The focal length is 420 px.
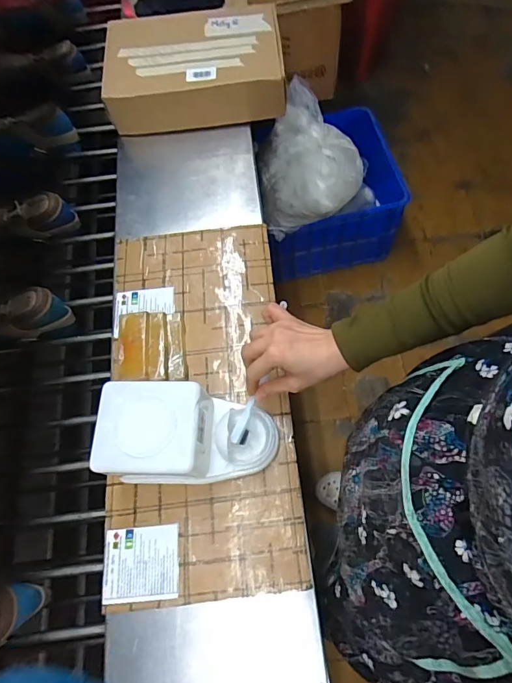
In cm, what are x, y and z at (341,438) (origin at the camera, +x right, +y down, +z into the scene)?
(27.3, 30.6, 133.5)

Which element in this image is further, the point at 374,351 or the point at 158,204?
the point at 158,204

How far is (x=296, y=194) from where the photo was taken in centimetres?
109.5

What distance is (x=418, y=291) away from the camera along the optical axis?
416mm

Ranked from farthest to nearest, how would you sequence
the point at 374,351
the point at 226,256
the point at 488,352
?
the point at 226,256, the point at 374,351, the point at 488,352

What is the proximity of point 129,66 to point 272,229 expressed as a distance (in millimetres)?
539

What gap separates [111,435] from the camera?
17.68 inches

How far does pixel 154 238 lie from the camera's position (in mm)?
674

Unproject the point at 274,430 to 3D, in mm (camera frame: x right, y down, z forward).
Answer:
(23, 108, 518)

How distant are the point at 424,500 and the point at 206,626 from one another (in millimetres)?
294

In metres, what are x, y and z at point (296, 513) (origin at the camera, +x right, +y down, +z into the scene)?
(0.049, 0.203, 0.503)

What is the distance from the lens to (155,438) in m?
0.444

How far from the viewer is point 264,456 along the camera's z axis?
1.645ft

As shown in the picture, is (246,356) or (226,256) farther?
(226,256)

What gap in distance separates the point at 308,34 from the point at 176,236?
2.837 ft

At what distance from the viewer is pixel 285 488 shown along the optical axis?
51.4 centimetres

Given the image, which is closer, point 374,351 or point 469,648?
point 469,648

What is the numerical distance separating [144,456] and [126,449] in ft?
0.064

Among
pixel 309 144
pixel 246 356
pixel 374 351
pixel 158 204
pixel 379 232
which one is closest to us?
pixel 374 351

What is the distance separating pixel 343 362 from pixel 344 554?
19.2cm

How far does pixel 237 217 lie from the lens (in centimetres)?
68.1

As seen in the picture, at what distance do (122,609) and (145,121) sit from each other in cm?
73.8

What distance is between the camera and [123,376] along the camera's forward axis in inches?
21.58
